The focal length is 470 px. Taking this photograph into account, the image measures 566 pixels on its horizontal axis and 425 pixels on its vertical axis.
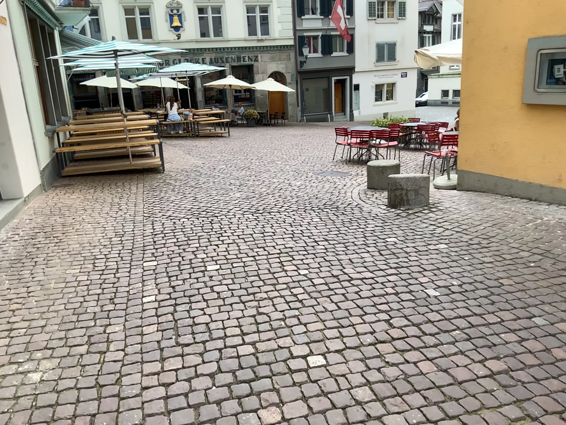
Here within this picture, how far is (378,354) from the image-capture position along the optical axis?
2539 mm

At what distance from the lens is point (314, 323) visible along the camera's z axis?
291 centimetres

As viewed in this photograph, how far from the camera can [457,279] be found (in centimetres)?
349

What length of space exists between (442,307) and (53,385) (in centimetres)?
231

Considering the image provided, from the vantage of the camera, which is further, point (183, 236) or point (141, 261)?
point (183, 236)

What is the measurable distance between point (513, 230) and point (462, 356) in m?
2.65

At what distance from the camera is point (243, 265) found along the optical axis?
3.91m

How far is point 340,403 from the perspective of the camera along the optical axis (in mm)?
2170

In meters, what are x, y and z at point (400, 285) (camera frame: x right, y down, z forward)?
(0.89, 0.53, 3.41)

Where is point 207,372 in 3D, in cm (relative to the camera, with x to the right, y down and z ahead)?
(-37, 83, 245)

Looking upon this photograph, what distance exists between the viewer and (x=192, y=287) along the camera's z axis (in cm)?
352

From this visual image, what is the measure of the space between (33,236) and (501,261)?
4530 millimetres

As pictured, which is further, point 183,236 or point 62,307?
point 183,236

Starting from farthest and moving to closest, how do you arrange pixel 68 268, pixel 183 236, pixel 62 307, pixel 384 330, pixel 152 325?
pixel 183 236, pixel 68 268, pixel 62 307, pixel 152 325, pixel 384 330

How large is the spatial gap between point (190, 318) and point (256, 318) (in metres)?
0.43

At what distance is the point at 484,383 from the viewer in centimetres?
226

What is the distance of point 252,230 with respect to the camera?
4.89 meters

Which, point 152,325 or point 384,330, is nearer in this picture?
point 384,330

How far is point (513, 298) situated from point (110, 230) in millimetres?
3837

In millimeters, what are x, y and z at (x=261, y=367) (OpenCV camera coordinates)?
(-91, 812, 2473)

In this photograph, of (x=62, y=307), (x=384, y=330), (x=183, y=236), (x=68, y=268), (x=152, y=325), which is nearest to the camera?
(x=384, y=330)

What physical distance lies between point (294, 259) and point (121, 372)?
1.88m

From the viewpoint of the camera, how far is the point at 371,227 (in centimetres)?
490
